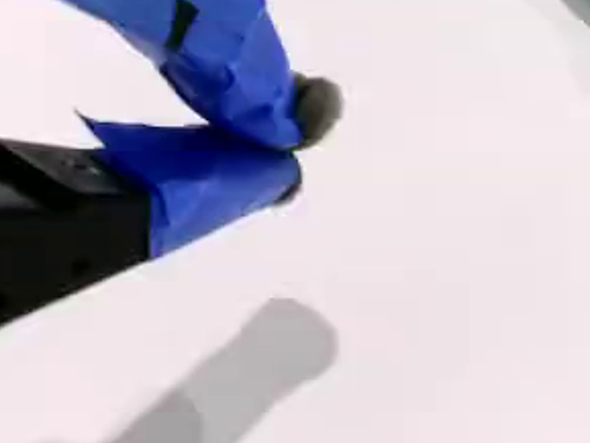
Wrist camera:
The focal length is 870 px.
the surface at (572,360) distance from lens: 0.145m
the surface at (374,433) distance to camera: 0.150m
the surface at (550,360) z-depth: 0.147m
